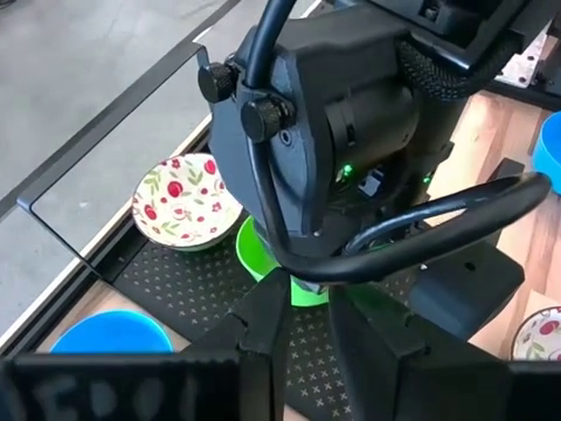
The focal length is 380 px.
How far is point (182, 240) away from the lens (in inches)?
16.13

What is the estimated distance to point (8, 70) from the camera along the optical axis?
200.7cm

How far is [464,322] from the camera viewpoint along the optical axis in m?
0.198

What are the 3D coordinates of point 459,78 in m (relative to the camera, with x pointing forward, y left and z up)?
(0.141, -0.066, 0.049)

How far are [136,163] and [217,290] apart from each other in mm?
1363

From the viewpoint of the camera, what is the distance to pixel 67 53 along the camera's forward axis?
6.815ft

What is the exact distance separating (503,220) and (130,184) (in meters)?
1.616

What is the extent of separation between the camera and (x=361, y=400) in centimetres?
7.7

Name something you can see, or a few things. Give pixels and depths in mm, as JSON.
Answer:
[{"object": "floral mini bowl", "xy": [184, 201], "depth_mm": 439}]

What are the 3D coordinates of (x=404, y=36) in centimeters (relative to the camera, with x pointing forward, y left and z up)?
(14.4, -4.7, 6.6)

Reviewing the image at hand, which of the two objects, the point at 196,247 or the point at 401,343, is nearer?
the point at 401,343

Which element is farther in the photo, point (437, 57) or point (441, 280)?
point (441, 280)

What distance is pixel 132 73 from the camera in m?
1.958

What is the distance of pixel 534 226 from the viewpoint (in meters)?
0.430

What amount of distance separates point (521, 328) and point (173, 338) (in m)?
0.318

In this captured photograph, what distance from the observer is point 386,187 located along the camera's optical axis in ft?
0.652

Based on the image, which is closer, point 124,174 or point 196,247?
point 196,247

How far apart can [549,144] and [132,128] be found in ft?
5.398
